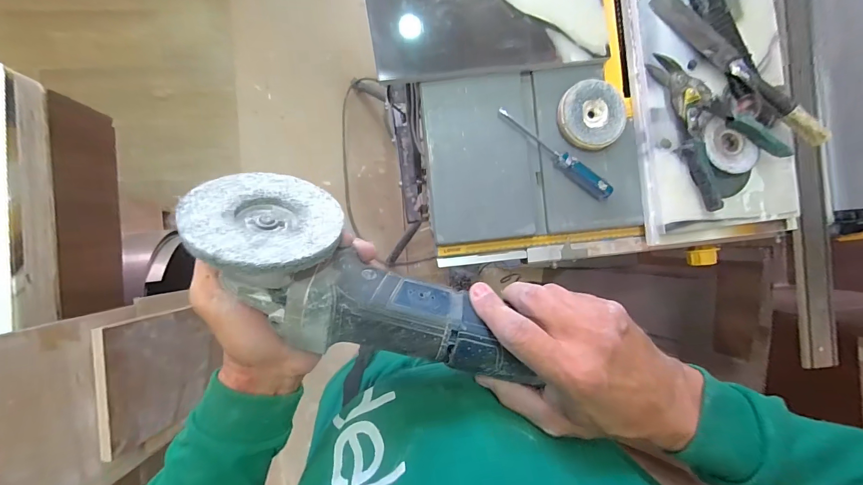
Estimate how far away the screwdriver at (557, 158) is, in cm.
54.3
